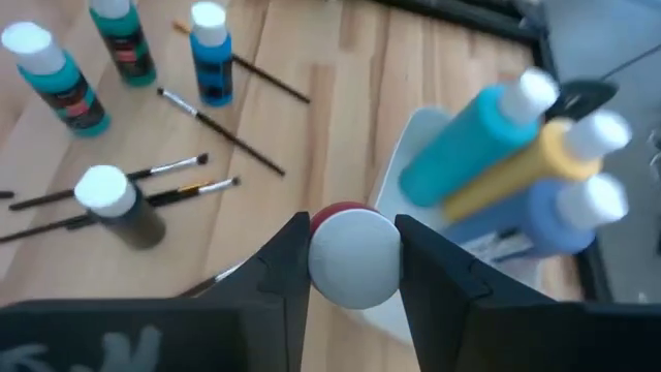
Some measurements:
### Using pixel coordinates with the origin at the top-left corner, does the teal bottle at pixel x=122, y=32 have a larger x value than the purple-blue paint bottle at pixel x=554, y=213?
No

### Counting items across the picture from one side, which side, left or right, should you count from for the purple-blue paint bottle at pixel x=554, y=213 to be counted before the teal bottle at pixel x=122, y=32?
Right

### With y measured downward from the top of the image, whose center has the lower y number, the teal bottle at pixel x=122, y=32 or the purple-blue paint bottle at pixel x=554, y=213?
The teal bottle

### Turn this picture through a half turn: is the white cap at pixel x=104, y=190 then on the right or left of it?
Right

